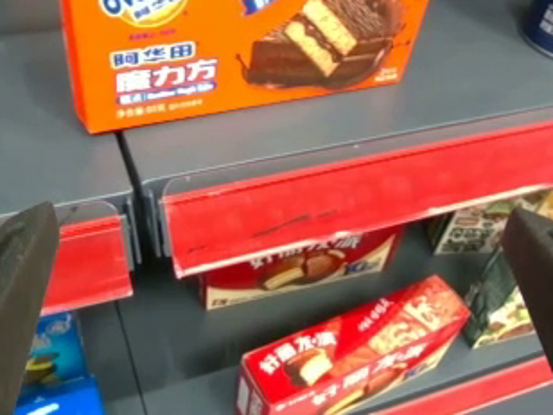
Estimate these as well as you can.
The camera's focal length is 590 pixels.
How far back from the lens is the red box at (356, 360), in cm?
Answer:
The red box at (356, 360) sits about 54.0 cm away.
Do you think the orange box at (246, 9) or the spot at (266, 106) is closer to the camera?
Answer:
the orange box at (246, 9)
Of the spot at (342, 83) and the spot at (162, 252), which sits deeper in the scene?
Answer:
The spot at (342, 83) lies farther out.
